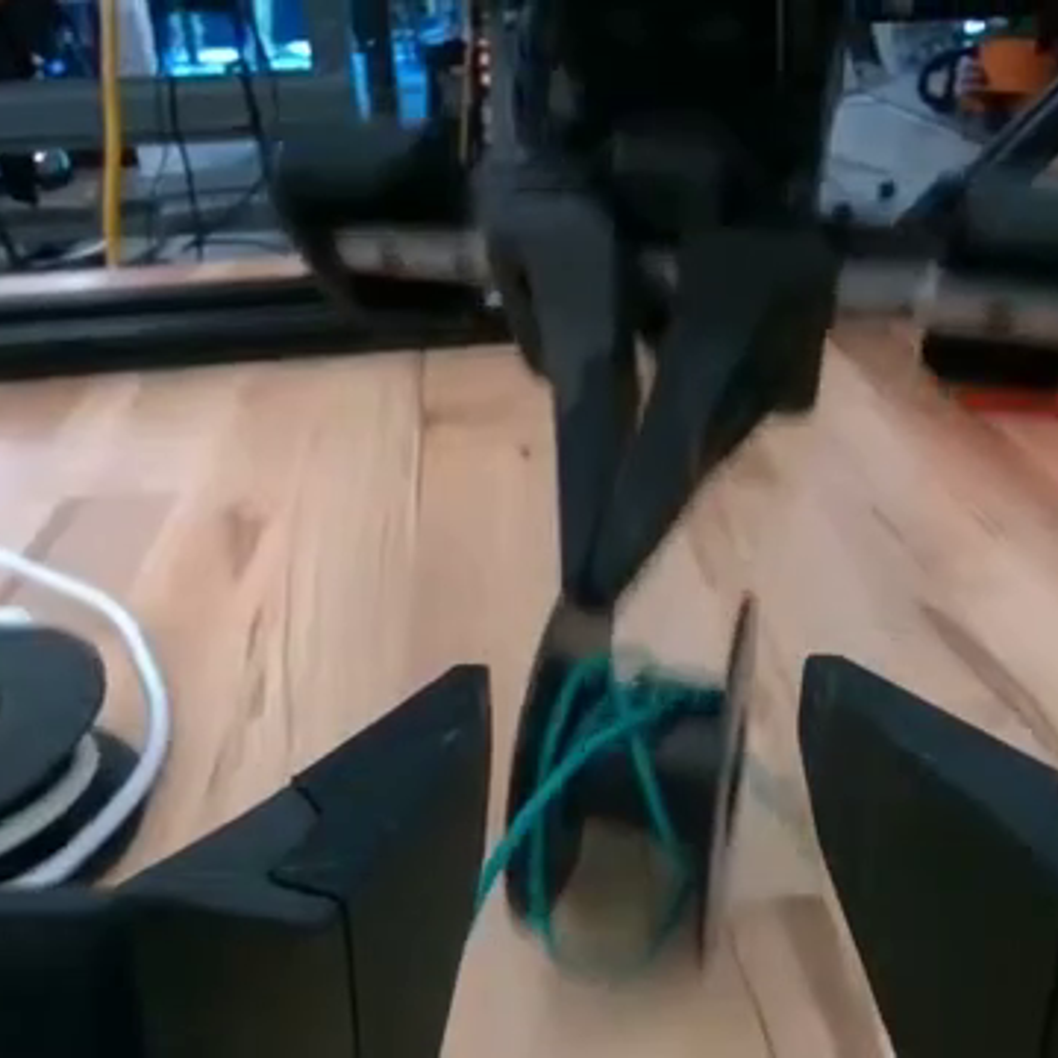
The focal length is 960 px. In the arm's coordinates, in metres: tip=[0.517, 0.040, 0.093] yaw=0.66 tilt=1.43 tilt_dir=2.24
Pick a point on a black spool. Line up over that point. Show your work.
Black spool: pixel (633, 800)
Where the gripper would land: below the picture
Error right in the picture: about -0.003 m
Error up in the picture: about 0.035 m
Picture right, in the arm's axes = (cos(yaw), sin(yaw)) = (cos(0.66), sin(0.66)) = (0.790, 0.613)
Picture up, in the arm's axes = (-sin(yaw), cos(yaw)) = (-0.613, 0.790)
Move = error right * picture right + error up * picture up = -0.003 * (0.790, 0.613) + 0.035 * (-0.613, 0.790) = (-0.024, 0.026) m
Goal = tip + move = (0.517, 0.040) + (-0.024, 0.026) = (0.493, 0.066) m
Length of the move = sqrt((-0.024)^2 + 0.026^2) = 0.035 m
Lined up before moving (within 0.02 m)? 0.035 >= 0.02, so no
